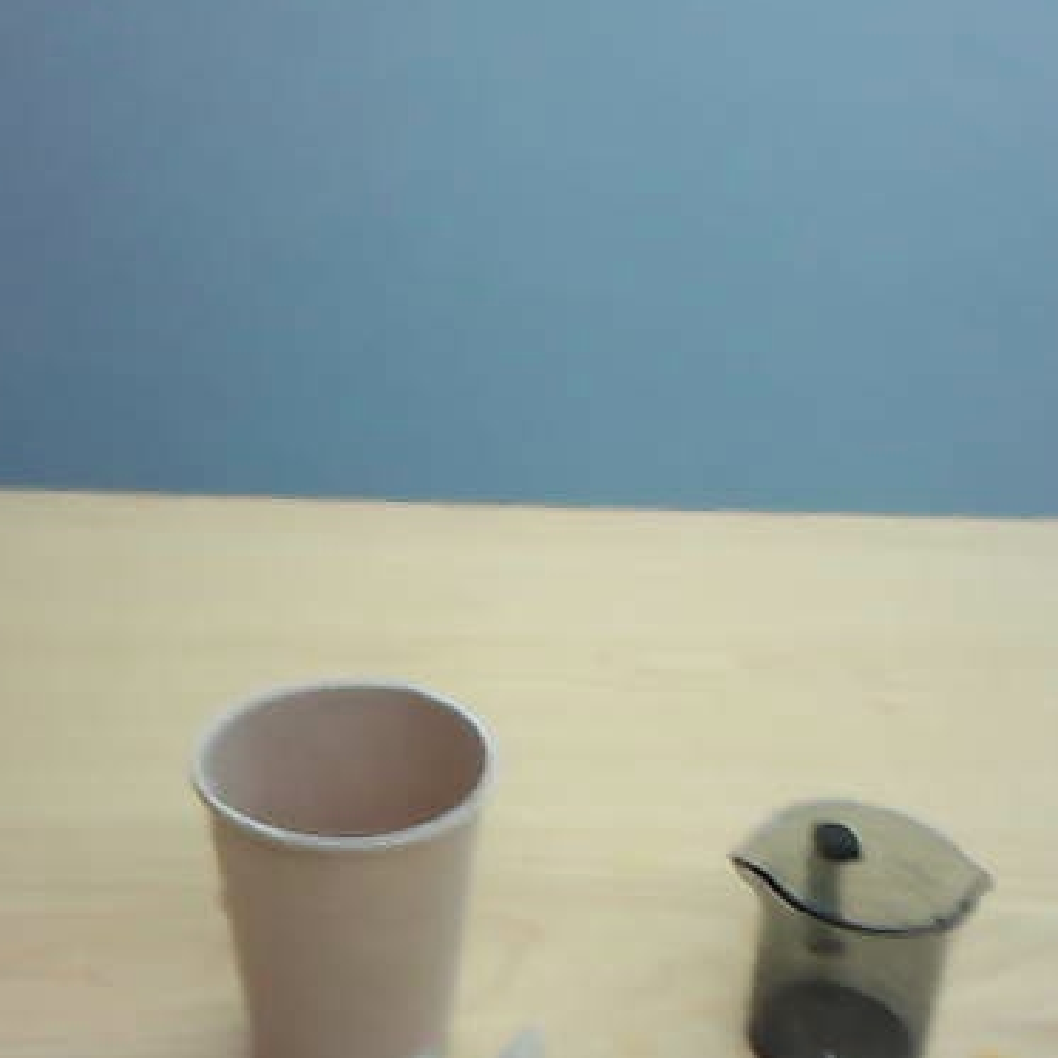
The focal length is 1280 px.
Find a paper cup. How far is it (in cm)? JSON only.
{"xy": [338, 787], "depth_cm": 35.5}
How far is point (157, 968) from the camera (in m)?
0.379
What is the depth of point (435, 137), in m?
1.426
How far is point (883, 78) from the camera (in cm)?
150.5
